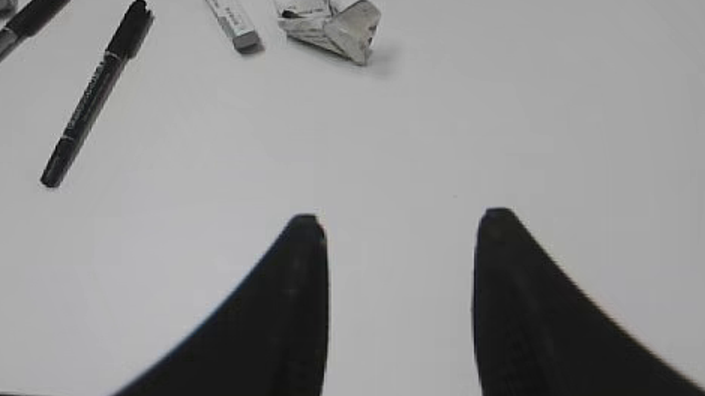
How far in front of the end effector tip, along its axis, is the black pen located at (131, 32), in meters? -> approx. 0.343 meters
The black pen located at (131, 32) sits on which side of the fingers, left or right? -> left
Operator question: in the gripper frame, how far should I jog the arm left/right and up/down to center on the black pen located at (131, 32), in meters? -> left by 0.163 meters, down by 0.067 meters
